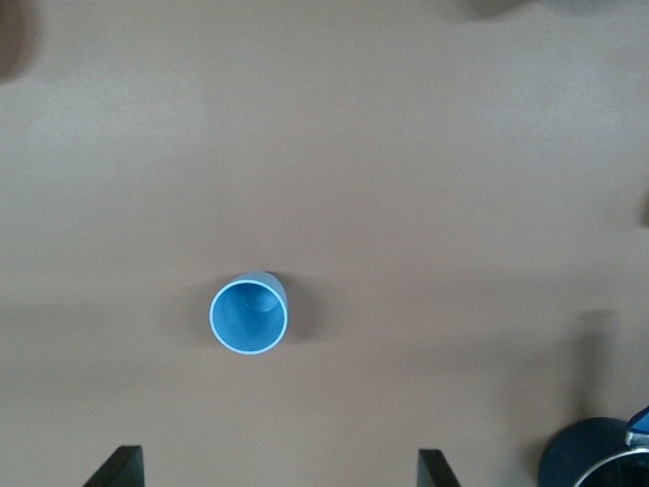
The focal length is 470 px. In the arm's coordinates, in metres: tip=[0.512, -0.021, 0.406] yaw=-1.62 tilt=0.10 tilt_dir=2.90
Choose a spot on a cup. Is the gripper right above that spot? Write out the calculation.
Cup: at (249, 309)
Going straight down, the gripper lands at: (309, 267)
Gap right in the picture ≈ -0.075 m
Gap up in the picture ≈ -0.050 m
Picture right, in the arm's axes = (cos(yaw), sin(yaw)) = (cos(-1.62), sin(-1.62)) = (-0.049, -0.999)
Picture up, in the arm's axes = (-sin(yaw), cos(yaw)) = (0.999, -0.049)
Move = gap right × picture right + gap up × picture up = -0.075 × (-0.049, -0.999) + (-0.050) × (0.999, -0.049) = (-0.046, 0.077) m
Target = tip + move = (0.512, -0.021) + (-0.046, 0.077) = (0.466, 0.056) m
Length of the move = √((-0.046)² + 0.077²) = 0.090 m
Lined up (within 0.02 m)? 0.090 ≥ 0.02, so no
